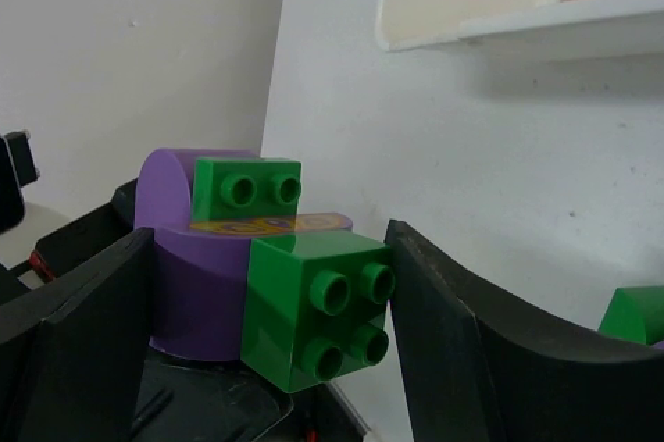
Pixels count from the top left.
Which way, left or right in the image, would the green brick at (320, 285) be shoved if the green lego at (646, 316) were pushed straight into it? Left.
Sweeping the gripper from the image's left edge toward its right edge, which object does it meet first, the green lego at (646, 316) or the green brick at (320, 285)? The green brick.
